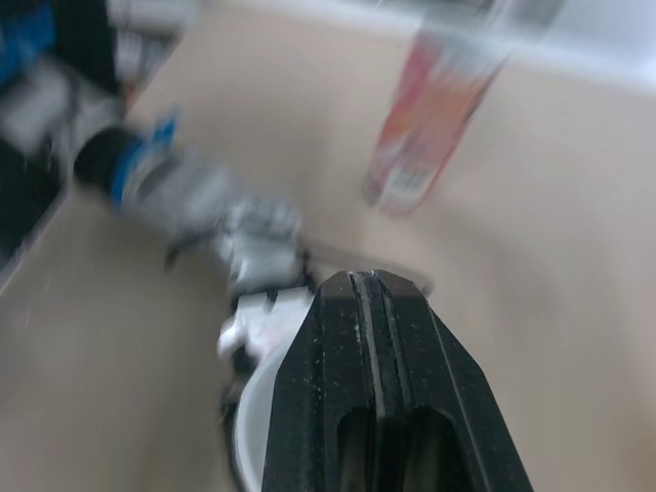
Q1. I'd like to know how much farther the point at x=373, y=161 is than the point at x=413, y=138 from where the camera is. [centimeters]
A1. 5.8

Q2. Which is further off, the point at x=256, y=384 or the point at x=369, y=253?
A2. point at x=369, y=253

Q3. For this image, determine the depth of the point at x=329, y=177. [centimeters]
A3. 38.0

Q4. Please verify whether the lens is less than 3.6 centimetres from the point at x=463, y=356. Write 1 for yes and 0 for no.
A4. 0

Q5. Please verify whether the lens is less than 15 centimetres from the point at x=72, y=176. Write 1 for yes and 0 for no.
A5. 0

Q6. So how far is the point at x=329, y=177 from the point at x=72, y=176 (centimeters)?
A6. 20.9

